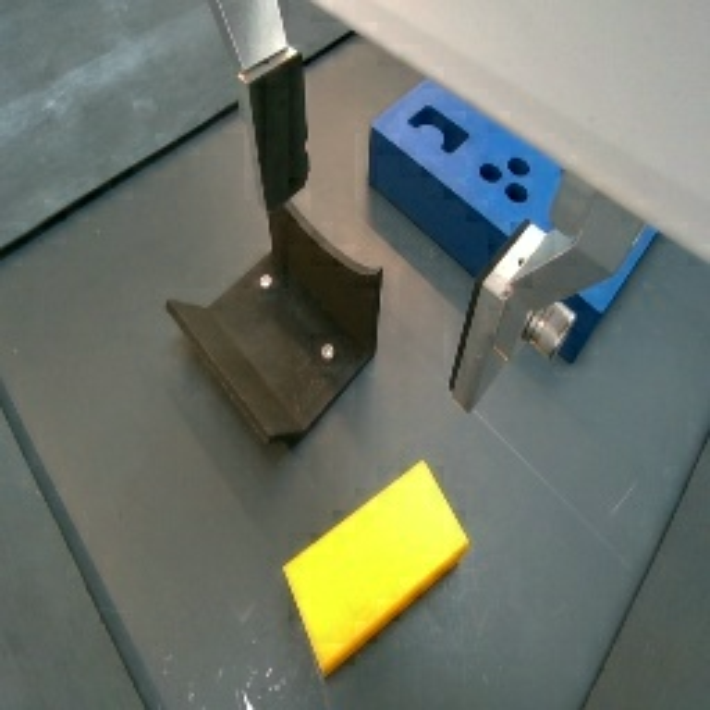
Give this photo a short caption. Robot gripper above a grey work surface
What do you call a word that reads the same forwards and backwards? It is called a palindrome.
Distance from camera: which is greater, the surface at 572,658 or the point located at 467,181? the point located at 467,181
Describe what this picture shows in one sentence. A metal gripper reaches over a grey surface holding a black bracket-like fixture, a yellow block and a blue block with holes in it.
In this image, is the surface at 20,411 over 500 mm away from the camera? no
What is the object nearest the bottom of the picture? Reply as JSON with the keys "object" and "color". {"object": "block", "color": "yellow"}
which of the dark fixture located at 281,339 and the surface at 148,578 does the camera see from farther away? the dark fixture located at 281,339
